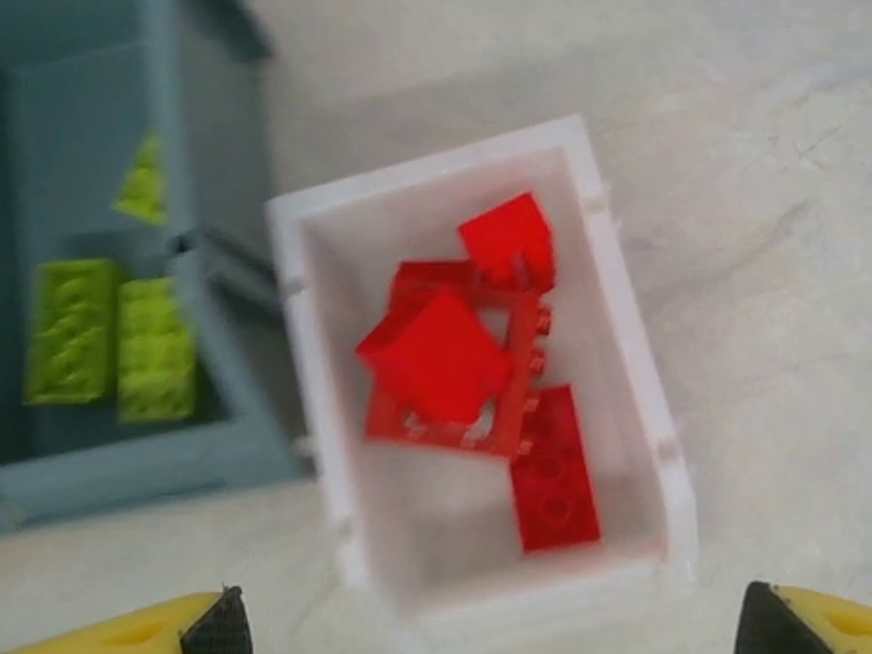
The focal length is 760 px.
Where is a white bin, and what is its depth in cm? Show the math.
Location: (635, 341)
Endpoints: (316, 444), (652, 352)
Apparent size = √((652 - 316)² + (444 - 352)²) = 348 px
Actual size ≈ 11.9 cm
Distance = focal length · actual size / apparent size = 760 · 11.9 / 348 = 26.0 cm
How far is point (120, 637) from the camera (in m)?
0.077
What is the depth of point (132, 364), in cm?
33.3
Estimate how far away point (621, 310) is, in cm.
25.9
